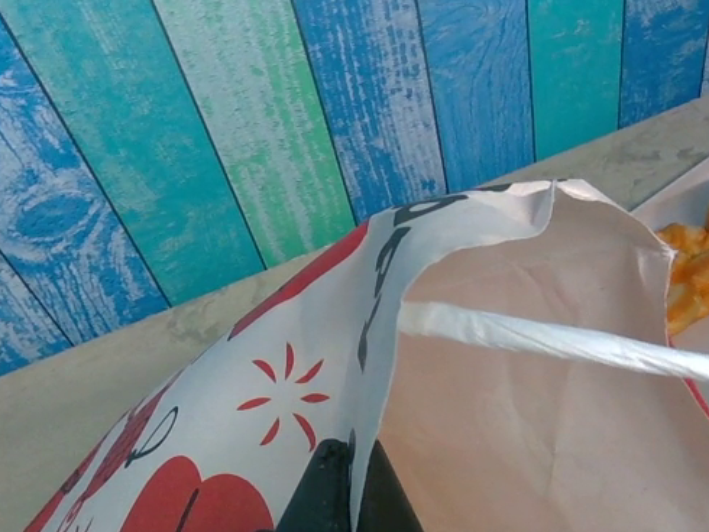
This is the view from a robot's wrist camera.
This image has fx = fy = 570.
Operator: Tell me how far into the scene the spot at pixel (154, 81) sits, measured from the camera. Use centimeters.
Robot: 41.6 centimetres from the camera.
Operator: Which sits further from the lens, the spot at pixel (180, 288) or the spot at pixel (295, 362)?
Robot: The spot at pixel (180, 288) is further.
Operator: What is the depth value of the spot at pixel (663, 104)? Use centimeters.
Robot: Close to 57.3 centimetres.
